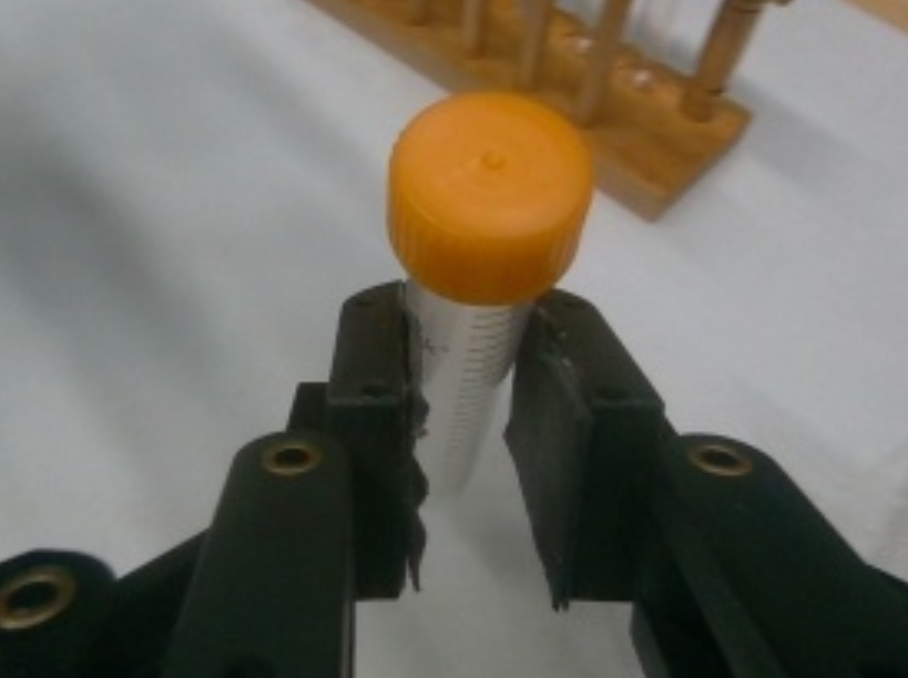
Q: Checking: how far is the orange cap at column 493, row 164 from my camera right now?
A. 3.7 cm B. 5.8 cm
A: B
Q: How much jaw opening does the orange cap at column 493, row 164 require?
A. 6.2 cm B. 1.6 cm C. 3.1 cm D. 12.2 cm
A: B
